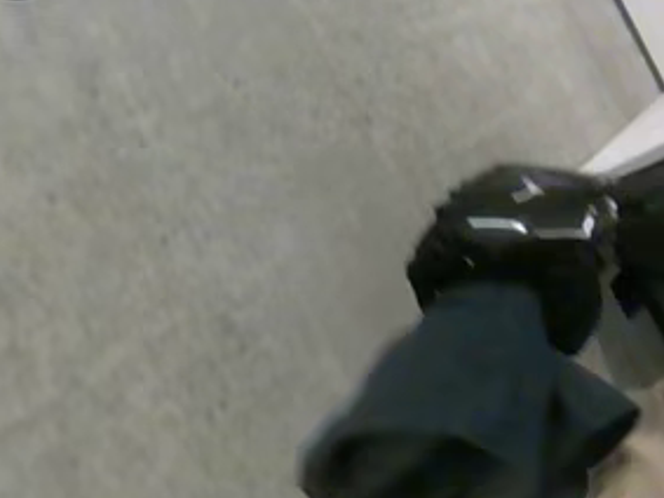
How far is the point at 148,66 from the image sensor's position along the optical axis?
3.401 ft

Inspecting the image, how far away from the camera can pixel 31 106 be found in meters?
0.884

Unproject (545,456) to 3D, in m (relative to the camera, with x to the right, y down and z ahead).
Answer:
(0.122, 0.120, 0.531)

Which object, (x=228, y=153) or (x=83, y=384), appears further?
(x=228, y=153)

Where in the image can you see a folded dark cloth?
[456,426]

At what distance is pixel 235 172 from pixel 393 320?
0.964ft

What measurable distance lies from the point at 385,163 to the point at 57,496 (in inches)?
29.63

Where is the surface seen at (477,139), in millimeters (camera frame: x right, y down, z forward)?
(250, -188, 1610)

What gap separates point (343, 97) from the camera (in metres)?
1.332

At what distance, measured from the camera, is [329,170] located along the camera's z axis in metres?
1.233

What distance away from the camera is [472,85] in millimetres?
1689

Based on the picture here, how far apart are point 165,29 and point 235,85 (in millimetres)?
113

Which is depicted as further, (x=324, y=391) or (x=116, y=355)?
(x=324, y=391)

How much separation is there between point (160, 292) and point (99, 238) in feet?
0.273

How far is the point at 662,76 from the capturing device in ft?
8.443

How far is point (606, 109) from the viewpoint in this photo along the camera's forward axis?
87.13 inches

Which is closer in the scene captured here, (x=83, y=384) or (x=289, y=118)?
(x=83, y=384)

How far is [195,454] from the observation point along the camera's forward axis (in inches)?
34.43
